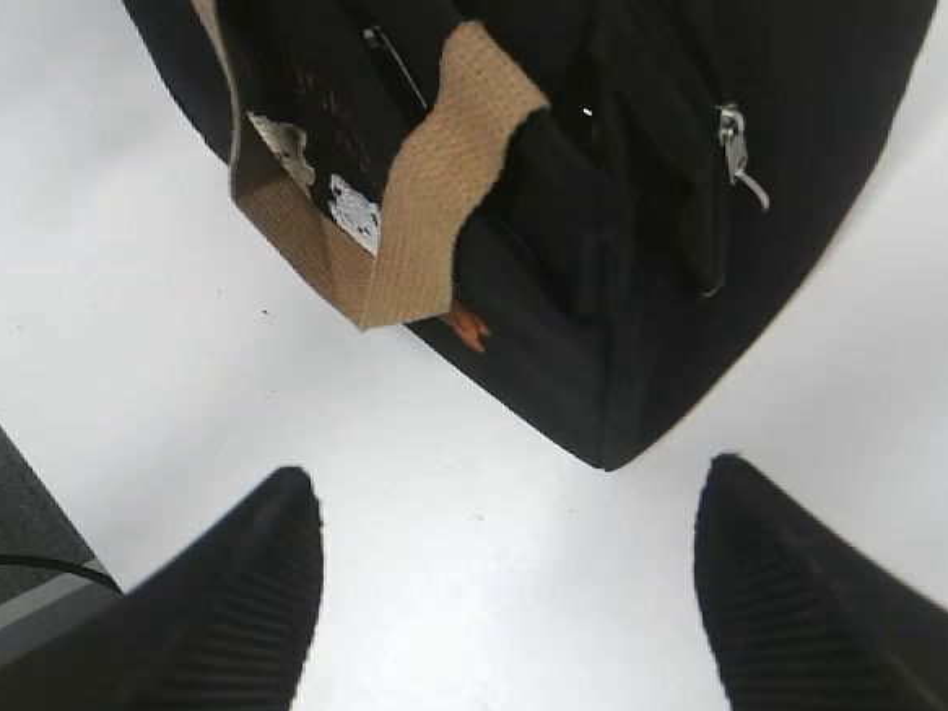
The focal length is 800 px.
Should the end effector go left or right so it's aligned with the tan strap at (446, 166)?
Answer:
left
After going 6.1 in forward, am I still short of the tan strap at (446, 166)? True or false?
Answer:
false
